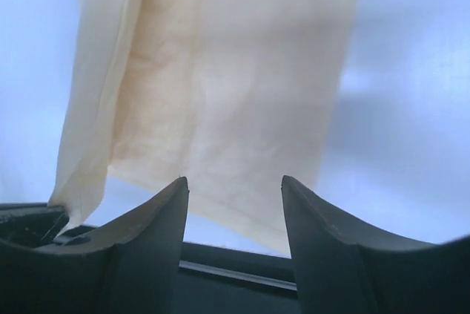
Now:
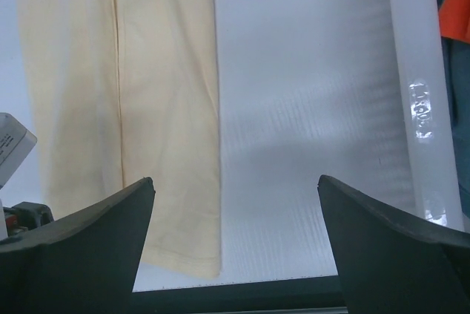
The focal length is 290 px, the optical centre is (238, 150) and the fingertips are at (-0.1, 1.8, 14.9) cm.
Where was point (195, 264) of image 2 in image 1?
[272, 235]
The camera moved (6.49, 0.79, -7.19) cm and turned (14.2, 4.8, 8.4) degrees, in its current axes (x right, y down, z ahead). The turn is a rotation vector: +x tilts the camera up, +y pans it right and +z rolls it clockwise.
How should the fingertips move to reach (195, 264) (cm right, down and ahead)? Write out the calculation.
Same point in image 1: (272, 235)
Lens distortion: small
With the camera's turn undone = (272, 235) rotated by (-14.2, -4.8, -8.4) degrees = (269, 315)
Parallax in x = 269 - 195 = 74 px
Pixels from centre = 269 - 238 = 31 px
Depth = (focal length × move right - pixels from centre × move ahead) / parallax = (290 × 6.49 - 31 × (-7.19)) / 74 = (1882.1 - (-222.89)) / 74 = 2104.99 / 74 = 28.4 cm
Right of the camera = (x - centre x) × depth / focal length = (195 - 238) × 28.4 / 290 = -4.2 cm
Down from the camera = (y - centre y) × depth / focal length = (264 - 150) × 28.4 / 290 = 11.2 cm
Offset = (right, down, depth) - fingertips = (-4.2, 11.2, 28.4) - (-0.1, 1.8, 14.9) = (-4.1, 9.4, 13.5) cm
Would closing now pinch that exact spot? no
